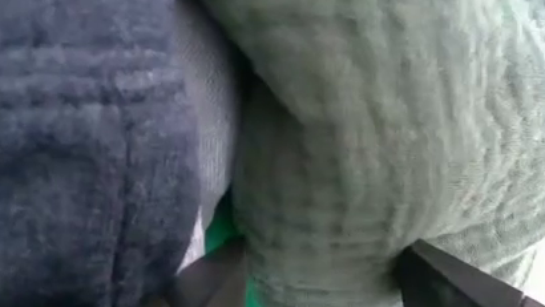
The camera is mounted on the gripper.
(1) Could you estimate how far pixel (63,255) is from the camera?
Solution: 2.6 inches
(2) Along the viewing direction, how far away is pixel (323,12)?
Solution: 3.2 inches
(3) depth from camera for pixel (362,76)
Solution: 3.3 inches
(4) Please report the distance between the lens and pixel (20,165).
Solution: 2.5 inches
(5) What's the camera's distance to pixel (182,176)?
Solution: 2.9 inches
